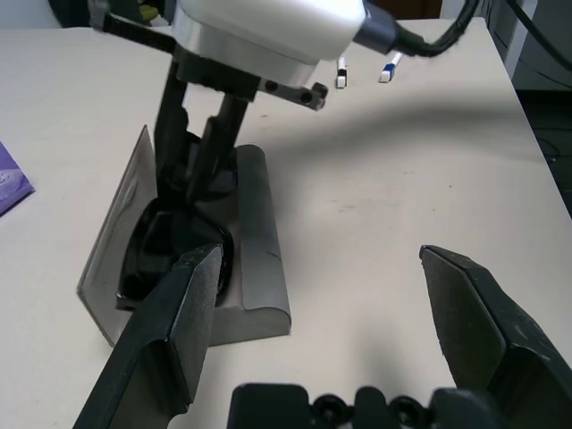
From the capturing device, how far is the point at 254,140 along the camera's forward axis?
0.329m

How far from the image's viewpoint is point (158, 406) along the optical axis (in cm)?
7.6

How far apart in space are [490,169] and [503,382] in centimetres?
22.5

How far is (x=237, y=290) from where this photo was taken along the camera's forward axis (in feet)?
0.564

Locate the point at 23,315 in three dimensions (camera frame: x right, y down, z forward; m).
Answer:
(-0.149, 0.055, 0.198)

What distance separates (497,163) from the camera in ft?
0.865

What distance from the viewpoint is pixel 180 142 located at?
18.3 cm

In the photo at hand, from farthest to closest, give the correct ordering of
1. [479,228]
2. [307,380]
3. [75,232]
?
[75,232] → [479,228] → [307,380]

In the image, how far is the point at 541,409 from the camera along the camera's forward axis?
0.216ft

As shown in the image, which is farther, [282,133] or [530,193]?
[282,133]

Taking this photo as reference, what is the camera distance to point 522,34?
116.9cm

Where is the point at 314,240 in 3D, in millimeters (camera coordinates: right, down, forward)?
(18, 14, 221)

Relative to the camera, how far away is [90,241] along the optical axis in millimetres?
241

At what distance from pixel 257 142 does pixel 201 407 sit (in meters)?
0.233

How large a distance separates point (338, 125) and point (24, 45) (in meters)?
0.798

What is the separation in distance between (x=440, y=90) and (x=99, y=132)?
1.212 feet

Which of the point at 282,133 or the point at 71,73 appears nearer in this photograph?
the point at 282,133

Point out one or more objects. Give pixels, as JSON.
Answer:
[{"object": "grey oblong glasses case", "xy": [255, 259]}]
